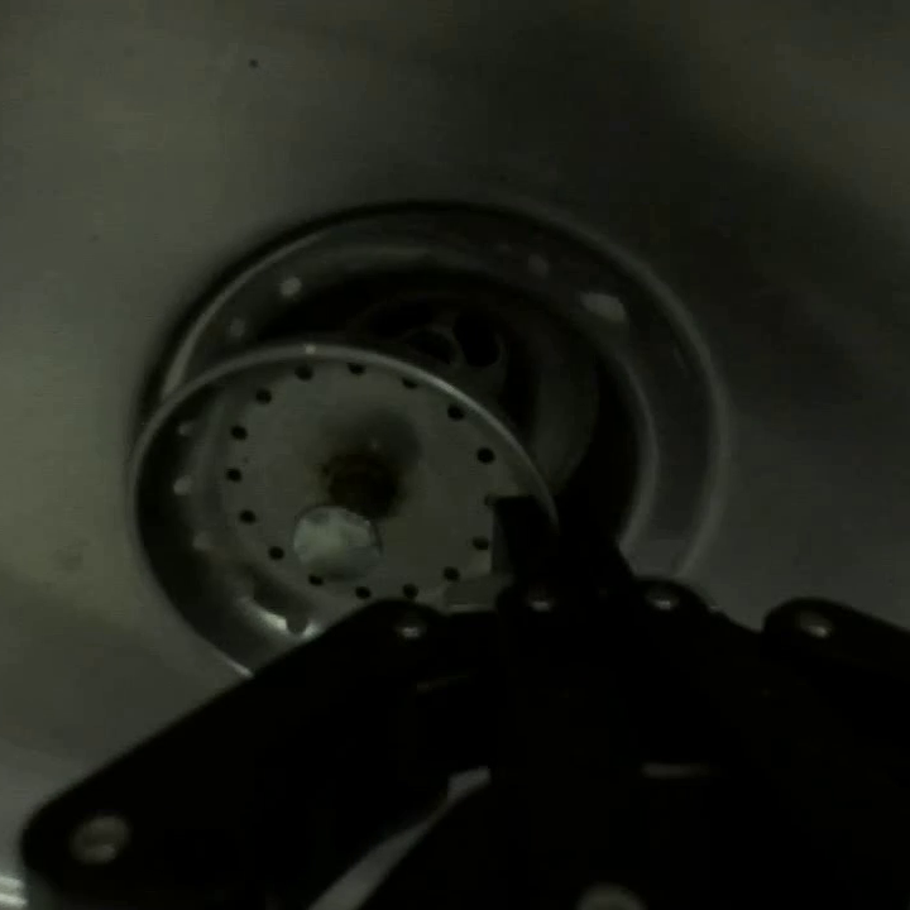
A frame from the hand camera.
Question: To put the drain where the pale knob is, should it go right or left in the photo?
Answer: left

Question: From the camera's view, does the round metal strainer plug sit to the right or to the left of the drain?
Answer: left

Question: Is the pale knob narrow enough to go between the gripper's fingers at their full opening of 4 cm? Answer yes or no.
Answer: yes

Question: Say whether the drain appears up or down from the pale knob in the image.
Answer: up

